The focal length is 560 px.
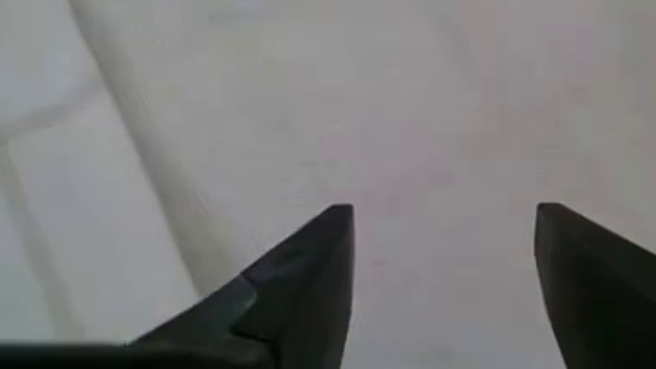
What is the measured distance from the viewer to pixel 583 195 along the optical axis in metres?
0.174

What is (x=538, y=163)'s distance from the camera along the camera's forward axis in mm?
178

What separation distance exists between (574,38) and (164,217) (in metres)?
0.154

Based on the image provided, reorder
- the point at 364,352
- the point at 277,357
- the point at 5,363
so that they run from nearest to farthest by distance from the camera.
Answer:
the point at 5,363
the point at 277,357
the point at 364,352

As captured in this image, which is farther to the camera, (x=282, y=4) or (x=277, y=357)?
(x=282, y=4)

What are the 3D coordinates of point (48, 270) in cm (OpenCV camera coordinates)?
(-7.6, 2.3, 16.6)

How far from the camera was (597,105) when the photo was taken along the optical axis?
0.185m

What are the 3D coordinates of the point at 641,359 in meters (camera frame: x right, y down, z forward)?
(0.040, 0.022, 0.068)

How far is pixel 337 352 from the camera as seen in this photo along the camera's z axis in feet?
0.294

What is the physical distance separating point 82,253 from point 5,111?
53 mm

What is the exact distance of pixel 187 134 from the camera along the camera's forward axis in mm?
180

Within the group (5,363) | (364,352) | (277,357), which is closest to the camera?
(5,363)

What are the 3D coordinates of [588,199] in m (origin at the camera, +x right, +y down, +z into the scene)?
(0.085, 0.005, 0.174)

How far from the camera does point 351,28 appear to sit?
19.4cm

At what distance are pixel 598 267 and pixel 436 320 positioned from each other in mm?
89

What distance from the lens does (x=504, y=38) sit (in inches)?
7.63

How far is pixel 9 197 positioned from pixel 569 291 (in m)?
0.156

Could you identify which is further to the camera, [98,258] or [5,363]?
[98,258]

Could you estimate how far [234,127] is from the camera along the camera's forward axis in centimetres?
18.1

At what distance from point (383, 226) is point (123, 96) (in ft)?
0.301

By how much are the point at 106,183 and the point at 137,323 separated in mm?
42

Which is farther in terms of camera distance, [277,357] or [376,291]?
[376,291]

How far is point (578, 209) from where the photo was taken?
172 mm
